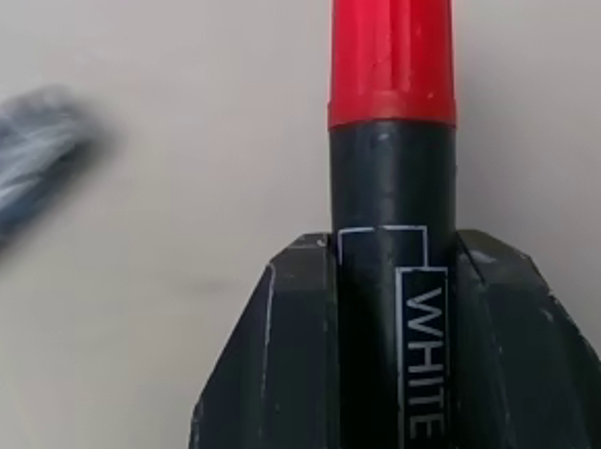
How much distance separates the camera from the red marker located at (392, 11), in centimeters? Leave out the unit. 11.4
How much distance separates the camera from the spot at pixel (593, 123), in centimeters? Leave out the unit. 19.3
How much distance separates the camera from the spot at pixel (560, 129), in centimeters? Leave out the unit. 19.2
How much distance separates the camera from the spot at pixel (1, 238), in centimeters? Leave out the unit. 17.4
How much distance separates the camera from the spot at pixel (459, 141), in centimeters? Leave out the unit. 19.1
How much distance separates the camera from the spot at pixel (546, 185), in centimeters? Leave out the unit. 19.0
For this photo, is the spot at pixel (13, 338) or the spot at pixel (401, 214) closer to the camera? spot at pixel (401, 214)
